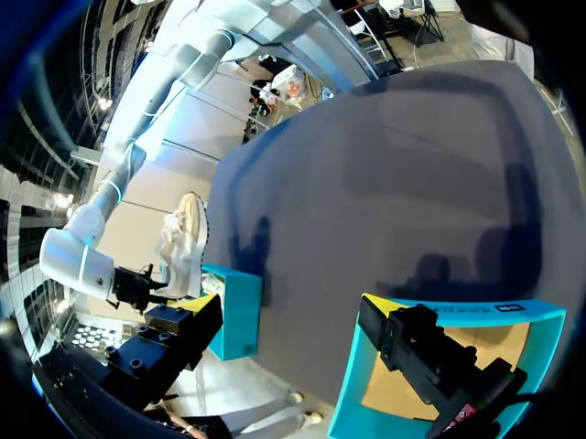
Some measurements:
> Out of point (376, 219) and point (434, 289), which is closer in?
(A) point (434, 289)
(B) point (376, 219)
A
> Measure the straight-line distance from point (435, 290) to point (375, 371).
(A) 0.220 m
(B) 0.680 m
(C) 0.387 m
A
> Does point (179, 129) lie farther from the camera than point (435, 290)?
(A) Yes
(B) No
A
